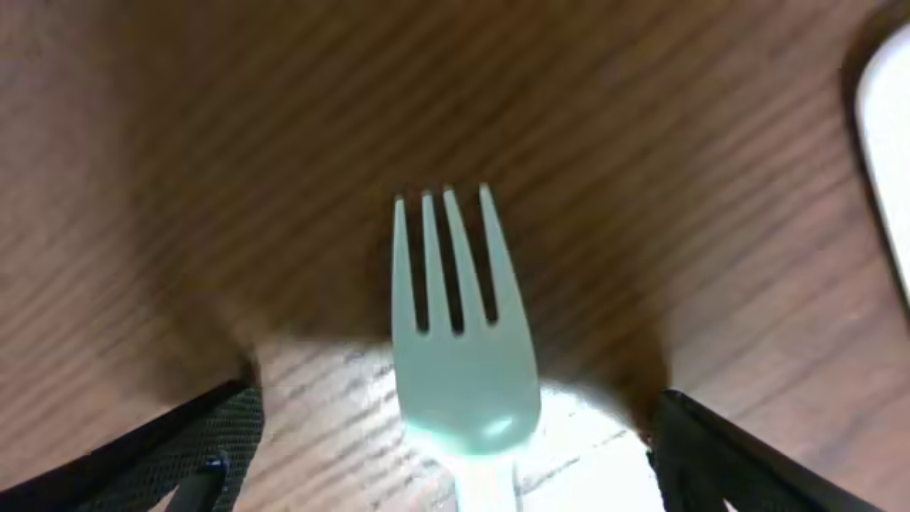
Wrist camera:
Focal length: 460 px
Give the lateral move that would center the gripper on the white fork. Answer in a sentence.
Taken left-right from the claw, the white fork is located 0.3 cm right.

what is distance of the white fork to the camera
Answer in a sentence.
The distance between the lens and the white fork is 8.3 cm.

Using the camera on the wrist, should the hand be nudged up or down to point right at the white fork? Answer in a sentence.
Seen from the hand camera, aiming at the white fork calls for a shift up.

